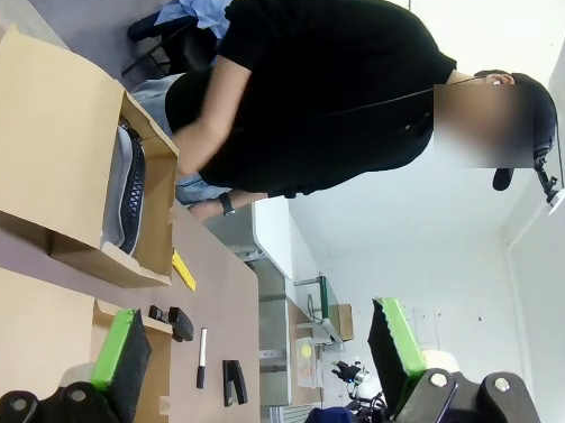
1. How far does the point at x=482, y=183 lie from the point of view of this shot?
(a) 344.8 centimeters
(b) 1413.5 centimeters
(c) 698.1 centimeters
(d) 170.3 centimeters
(a)
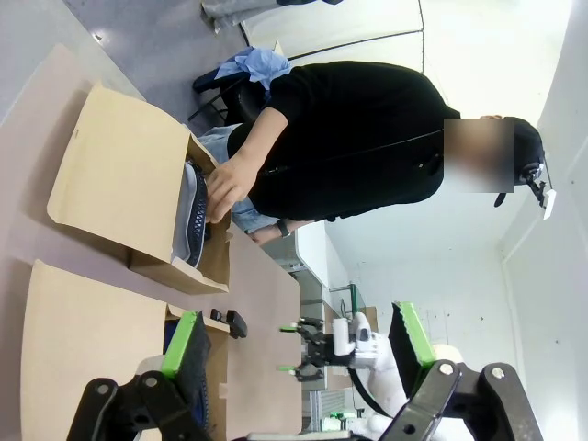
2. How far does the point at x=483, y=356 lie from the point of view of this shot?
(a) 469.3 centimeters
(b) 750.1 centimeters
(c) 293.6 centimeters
(c)
